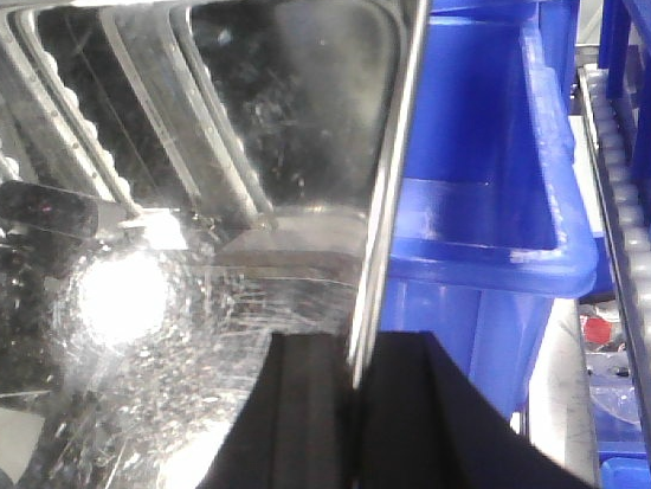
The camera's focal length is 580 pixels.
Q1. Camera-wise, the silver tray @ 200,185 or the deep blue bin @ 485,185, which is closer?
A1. the silver tray

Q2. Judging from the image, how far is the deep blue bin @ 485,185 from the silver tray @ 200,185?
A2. 48 cm

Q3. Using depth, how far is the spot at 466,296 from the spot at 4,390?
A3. 21 cm

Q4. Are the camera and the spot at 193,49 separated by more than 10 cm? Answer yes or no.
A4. yes

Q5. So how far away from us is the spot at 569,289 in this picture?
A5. 27 cm

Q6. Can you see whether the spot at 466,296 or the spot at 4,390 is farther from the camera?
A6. the spot at 466,296

